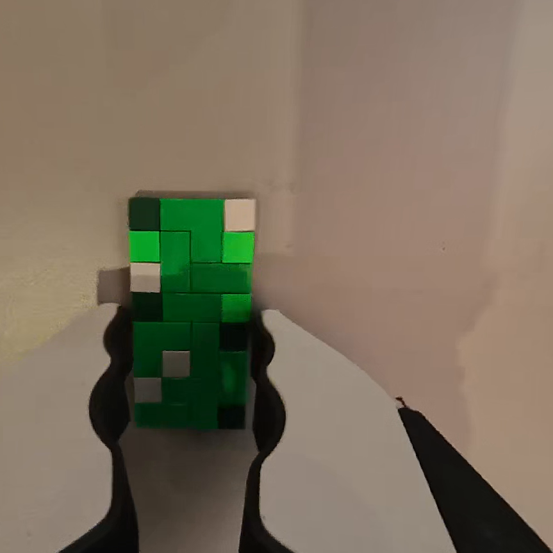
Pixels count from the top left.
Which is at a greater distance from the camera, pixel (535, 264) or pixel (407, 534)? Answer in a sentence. It would be pixel (535, 264).
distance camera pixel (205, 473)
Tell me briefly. 153 millimeters.
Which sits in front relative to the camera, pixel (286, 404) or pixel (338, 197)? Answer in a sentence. It's pixel (286, 404).
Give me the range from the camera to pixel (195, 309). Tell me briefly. Estimated at 136 millimeters.
